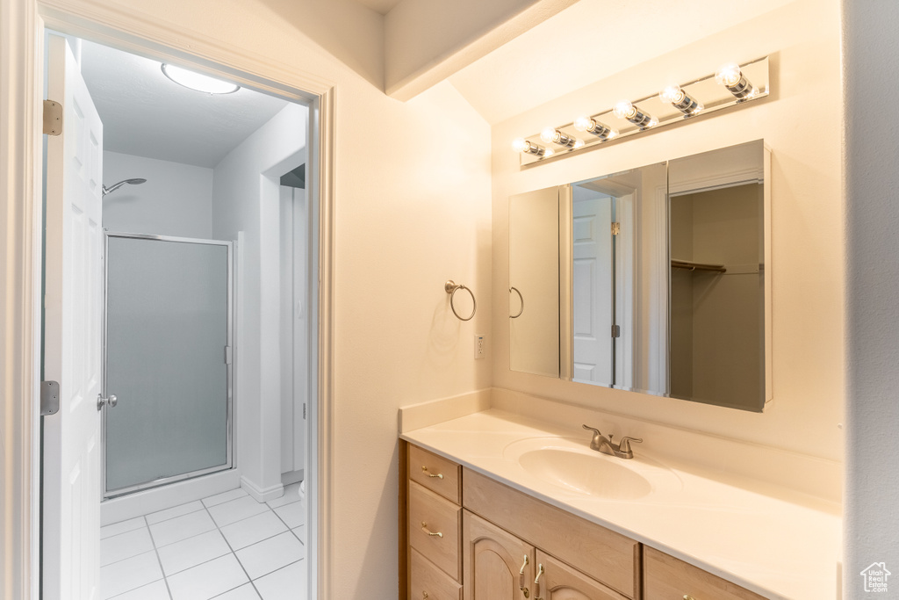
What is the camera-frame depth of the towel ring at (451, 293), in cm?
172.8
